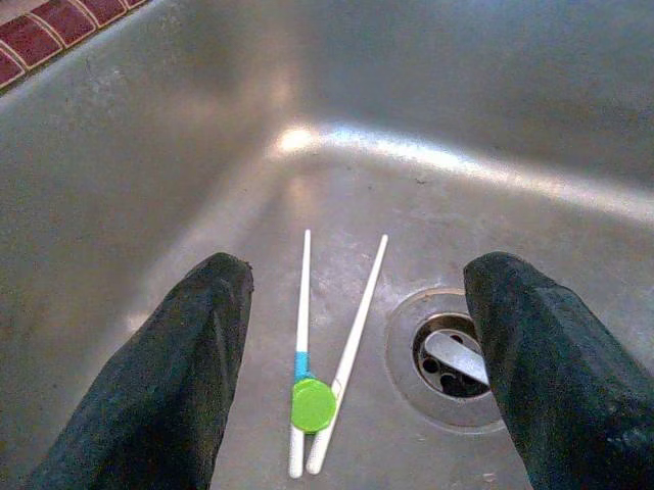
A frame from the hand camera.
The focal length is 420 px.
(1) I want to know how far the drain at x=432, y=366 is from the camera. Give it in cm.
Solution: 24.8
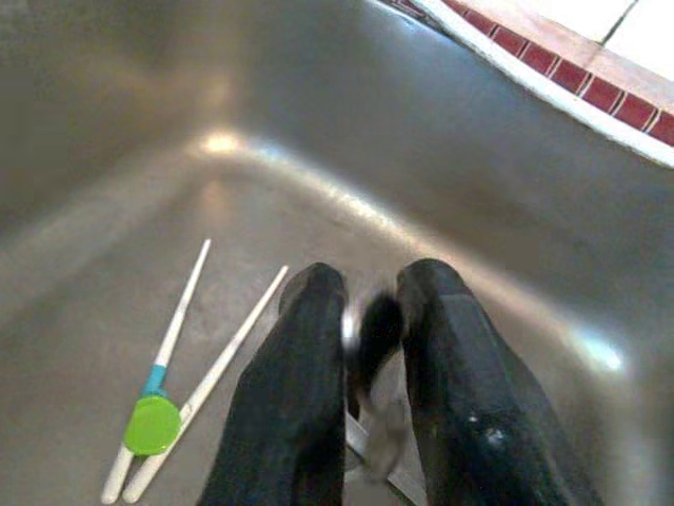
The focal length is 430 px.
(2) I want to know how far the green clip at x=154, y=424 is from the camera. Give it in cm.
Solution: 20.1
